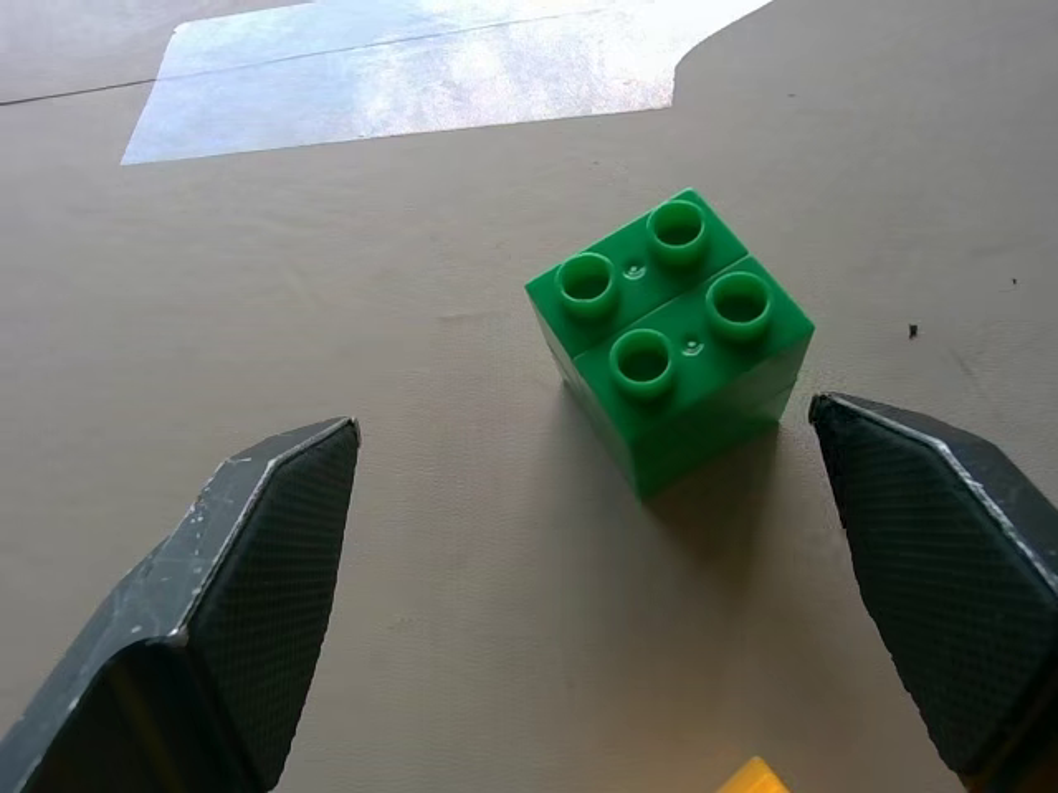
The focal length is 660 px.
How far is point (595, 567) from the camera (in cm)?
12.2
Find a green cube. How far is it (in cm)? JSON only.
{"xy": [678, 342], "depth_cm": 10.0}
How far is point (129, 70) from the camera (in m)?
0.25
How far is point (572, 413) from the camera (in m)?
0.14
